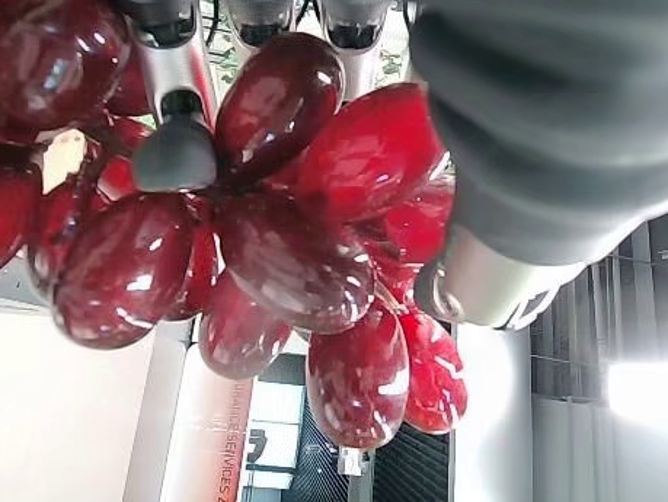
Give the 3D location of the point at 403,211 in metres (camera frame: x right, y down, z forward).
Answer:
(0.017, -0.010, 0.113)

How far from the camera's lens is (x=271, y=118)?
0.359 ft

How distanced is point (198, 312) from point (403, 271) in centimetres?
5.9

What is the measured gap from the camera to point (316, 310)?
0.10 m

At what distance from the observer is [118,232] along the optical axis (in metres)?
0.11

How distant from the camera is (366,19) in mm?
116

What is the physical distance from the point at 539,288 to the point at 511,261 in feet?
0.04

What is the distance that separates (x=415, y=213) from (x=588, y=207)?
52 mm

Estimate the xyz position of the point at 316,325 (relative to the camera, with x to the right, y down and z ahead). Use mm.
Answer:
(-4, 17, 101)

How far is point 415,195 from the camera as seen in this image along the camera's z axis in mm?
110

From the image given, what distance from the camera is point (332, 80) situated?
0.11 m

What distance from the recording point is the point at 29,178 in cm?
11.8

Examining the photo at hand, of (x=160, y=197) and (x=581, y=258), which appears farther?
(x=160, y=197)

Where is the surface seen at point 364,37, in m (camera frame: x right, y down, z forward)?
(0.008, -0.055, 0.123)

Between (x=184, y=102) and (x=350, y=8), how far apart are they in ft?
0.15

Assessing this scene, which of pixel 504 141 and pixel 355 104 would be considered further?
pixel 355 104

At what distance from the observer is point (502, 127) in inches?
2.38

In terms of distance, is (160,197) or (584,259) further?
(160,197)

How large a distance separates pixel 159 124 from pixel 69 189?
0.03 meters

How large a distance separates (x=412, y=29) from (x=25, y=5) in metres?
0.10

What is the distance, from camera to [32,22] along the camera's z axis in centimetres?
10.6
